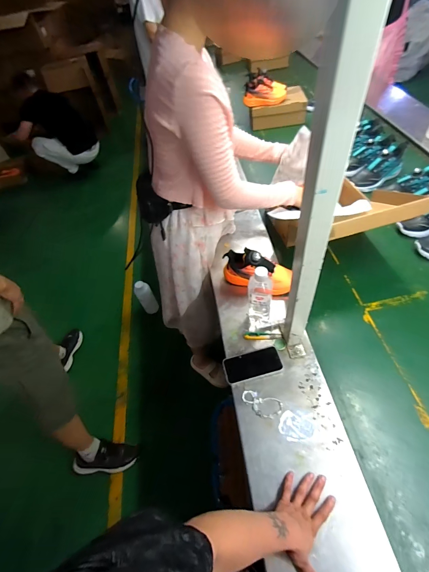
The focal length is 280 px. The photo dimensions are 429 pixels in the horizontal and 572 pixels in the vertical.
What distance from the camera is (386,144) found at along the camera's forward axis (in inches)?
44.69

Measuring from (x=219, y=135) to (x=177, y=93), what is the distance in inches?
4.83

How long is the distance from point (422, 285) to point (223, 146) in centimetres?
73.0

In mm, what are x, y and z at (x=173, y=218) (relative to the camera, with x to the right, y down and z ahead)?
(-127, -211, 871)

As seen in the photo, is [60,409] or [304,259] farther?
[60,409]

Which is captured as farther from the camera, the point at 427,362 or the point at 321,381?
the point at 427,362

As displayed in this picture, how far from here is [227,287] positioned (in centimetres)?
89.7

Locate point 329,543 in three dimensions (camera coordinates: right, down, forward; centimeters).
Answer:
(21.2, 47.6, 51.7)

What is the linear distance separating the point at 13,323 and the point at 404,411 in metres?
1.113

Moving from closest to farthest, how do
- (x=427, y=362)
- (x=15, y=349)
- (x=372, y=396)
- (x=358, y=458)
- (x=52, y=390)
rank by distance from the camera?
(x=358, y=458)
(x=372, y=396)
(x=427, y=362)
(x=15, y=349)
(x=52, y=390)

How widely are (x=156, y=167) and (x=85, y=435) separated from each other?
107.4 centimetres

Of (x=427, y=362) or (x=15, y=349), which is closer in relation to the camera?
(x=427, y=362)

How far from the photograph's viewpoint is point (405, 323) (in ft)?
2.708

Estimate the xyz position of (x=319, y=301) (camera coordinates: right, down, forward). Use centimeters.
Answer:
(32.3, 4.9, 85.6)

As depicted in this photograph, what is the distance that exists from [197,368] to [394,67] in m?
2.104

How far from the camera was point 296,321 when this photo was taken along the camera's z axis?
0.659 meters

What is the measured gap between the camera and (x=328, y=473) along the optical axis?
58.5 cm

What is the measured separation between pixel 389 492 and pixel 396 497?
14 mm

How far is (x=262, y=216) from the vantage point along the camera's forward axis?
1079 mm

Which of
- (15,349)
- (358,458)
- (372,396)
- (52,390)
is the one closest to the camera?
(358,458)

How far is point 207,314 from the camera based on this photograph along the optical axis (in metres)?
1.241

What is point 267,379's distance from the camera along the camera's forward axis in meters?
0.719

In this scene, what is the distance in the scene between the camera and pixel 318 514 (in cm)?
53.8
